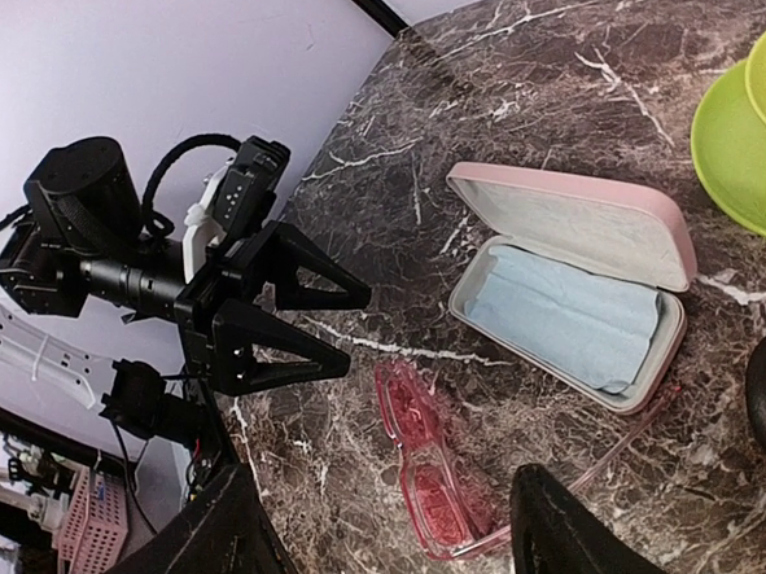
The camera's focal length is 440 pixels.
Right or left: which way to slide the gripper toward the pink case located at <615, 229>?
Right

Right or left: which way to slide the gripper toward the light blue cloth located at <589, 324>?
Right

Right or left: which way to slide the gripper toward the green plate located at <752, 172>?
Right

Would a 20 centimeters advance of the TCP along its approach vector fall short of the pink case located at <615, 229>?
No

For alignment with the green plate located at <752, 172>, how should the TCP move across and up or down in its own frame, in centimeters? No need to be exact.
Right by 22 centimeters, then up by 5 centimeters

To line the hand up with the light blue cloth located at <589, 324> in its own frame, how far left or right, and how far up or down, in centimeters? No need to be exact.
Right by 12 centimeters, then down by 5 centimeters

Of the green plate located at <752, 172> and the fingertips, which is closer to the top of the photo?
The green plate located at <752, 172>

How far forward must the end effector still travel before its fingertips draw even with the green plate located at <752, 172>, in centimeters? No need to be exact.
14 centimeters

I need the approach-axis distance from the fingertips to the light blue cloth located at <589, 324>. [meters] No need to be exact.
0.14 meters

